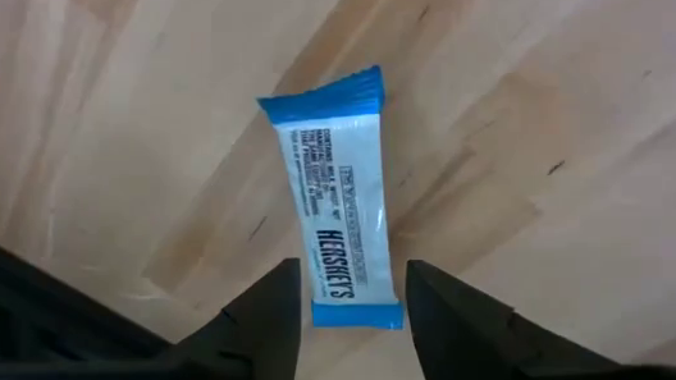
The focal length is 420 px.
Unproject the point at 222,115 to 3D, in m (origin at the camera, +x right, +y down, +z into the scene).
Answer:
(-0.036, -0.023, 0.126)

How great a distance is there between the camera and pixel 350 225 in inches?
4.92

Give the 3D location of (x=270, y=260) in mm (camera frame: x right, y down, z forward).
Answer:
(-26, 27, 156)

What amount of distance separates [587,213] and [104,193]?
16.3 centimetres

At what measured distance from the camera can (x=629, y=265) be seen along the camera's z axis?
0.14 meters

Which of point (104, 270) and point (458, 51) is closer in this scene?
point (458, 51)

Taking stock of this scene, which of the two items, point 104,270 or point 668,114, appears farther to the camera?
point 104,270

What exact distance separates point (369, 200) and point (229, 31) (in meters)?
0.06

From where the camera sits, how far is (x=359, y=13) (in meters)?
0.11

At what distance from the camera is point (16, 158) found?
5.56 inches

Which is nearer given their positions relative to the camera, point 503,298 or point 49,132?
point 49,132

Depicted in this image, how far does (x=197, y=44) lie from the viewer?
11.5cm

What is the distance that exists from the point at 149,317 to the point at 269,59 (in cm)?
13.3

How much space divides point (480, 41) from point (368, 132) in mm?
37

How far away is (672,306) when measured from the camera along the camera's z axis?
5.89 inches

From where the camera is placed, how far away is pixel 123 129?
132 mm

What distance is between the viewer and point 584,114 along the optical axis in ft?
0.38

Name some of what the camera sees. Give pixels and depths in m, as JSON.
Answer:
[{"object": "light blue-and-white wrapped candy bar", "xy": [339, 201], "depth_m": 0.120}]
